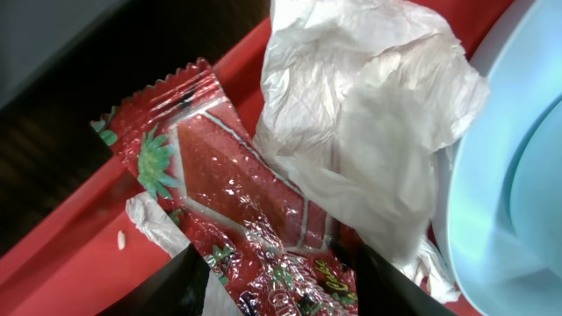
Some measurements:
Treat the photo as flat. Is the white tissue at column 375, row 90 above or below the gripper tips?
Above.
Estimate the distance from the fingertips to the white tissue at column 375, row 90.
Approximately 6.2cm.
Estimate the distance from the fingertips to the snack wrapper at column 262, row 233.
Approximately 1.6cm.
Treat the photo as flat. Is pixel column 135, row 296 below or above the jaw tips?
Below.
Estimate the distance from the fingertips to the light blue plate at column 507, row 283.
Approximately 13.9cm.
